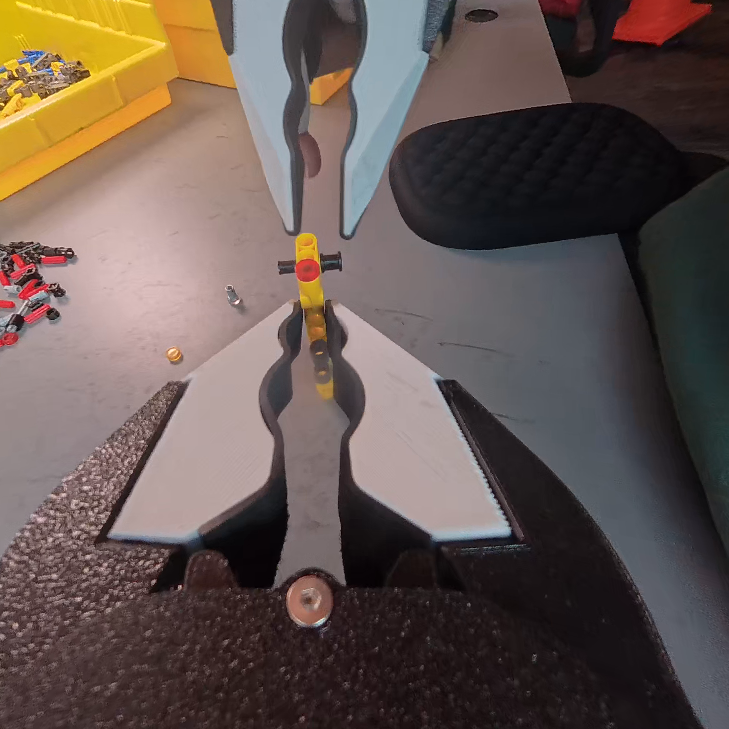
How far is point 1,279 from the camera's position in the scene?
0.243 metres

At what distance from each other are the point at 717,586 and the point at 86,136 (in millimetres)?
491

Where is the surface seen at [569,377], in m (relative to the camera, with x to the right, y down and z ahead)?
(0.099, 0.005, 0.211)

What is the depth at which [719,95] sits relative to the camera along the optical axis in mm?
1700

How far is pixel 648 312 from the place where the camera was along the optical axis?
23.1cm

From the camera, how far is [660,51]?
1.923 metres

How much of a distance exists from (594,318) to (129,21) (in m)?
0.454

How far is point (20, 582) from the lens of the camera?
0.054 metres

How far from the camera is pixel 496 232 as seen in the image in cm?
24.9

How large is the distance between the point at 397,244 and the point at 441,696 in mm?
244

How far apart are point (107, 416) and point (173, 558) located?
0.174 meters

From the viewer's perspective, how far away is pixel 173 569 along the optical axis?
0.193ft

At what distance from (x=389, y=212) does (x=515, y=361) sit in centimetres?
13.6

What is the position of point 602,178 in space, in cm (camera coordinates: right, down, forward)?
(14.5, -11.7, 26.0)

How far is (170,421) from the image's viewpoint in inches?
3.21

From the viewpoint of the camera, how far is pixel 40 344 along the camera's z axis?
221 millimetres

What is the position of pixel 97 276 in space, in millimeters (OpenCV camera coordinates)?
(-181, -61, 250)

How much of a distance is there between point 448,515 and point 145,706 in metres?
0.048
